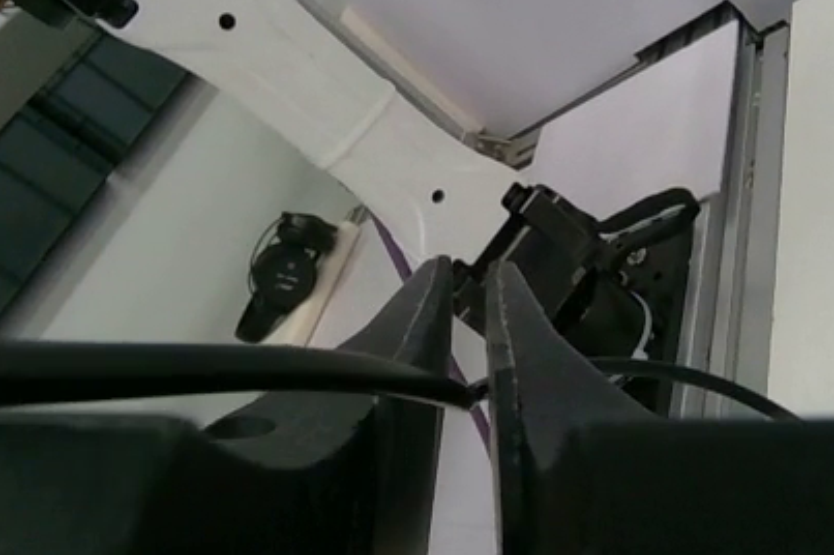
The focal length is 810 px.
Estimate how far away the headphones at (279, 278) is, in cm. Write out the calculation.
Actual size ≈ 7.0 cm
Edge pixels: (251, 265), (309, 292)
Size in pixels = √((309 - 251)² + (292 - 265)²) = 64 px
Depth = focal length × actual size / size in pixels = 810 × 7.0 / 64 = 88.6 cm
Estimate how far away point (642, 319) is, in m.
0.468
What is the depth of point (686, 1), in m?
0.667
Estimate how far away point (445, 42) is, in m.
0.765
